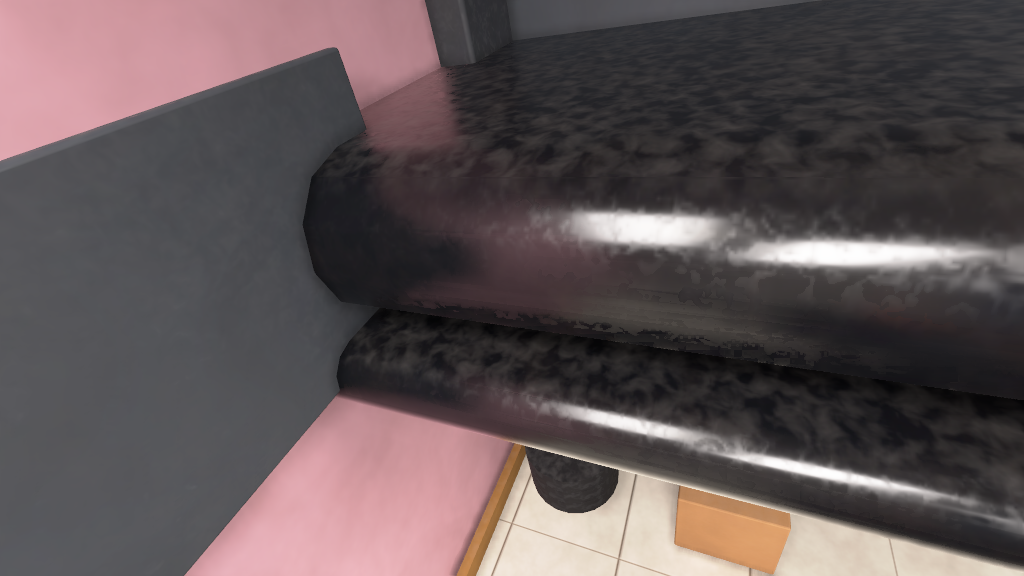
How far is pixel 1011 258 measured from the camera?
0.571 metres

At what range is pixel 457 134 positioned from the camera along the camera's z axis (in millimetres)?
1037

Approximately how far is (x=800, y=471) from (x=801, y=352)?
0.705ft

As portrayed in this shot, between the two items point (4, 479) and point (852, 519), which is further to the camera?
point (852, 519)

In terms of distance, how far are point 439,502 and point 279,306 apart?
145.1 centimetres

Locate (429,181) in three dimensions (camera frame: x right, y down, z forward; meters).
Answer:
(-0.169, -0.218, 0.933)

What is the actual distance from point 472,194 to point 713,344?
52.3 centimetres

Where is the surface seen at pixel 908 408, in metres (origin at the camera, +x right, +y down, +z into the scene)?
(0.699, 0.212, 0.803)

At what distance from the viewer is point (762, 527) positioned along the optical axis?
6.444 ft

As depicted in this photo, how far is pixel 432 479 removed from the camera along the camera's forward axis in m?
2.026

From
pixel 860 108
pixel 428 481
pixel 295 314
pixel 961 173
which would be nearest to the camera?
pixel 961 173

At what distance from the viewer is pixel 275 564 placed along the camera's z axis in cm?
128.9

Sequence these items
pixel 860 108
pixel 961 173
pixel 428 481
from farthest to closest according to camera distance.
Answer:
pixel 428 481
pixel 860 108
pixel 961 173

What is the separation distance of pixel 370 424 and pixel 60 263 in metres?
1.080

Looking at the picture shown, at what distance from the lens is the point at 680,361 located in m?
0.977

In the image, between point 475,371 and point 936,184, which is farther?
point 475,371

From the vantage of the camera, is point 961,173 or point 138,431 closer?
point 961,173

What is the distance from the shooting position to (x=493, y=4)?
5.929ft

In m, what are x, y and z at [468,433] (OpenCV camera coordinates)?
(-0.220, 0.735, 2.303)

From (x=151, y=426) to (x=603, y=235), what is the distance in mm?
860

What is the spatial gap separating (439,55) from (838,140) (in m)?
1.473

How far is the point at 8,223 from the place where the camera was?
2.028 ft

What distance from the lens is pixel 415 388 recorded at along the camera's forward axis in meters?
1.102
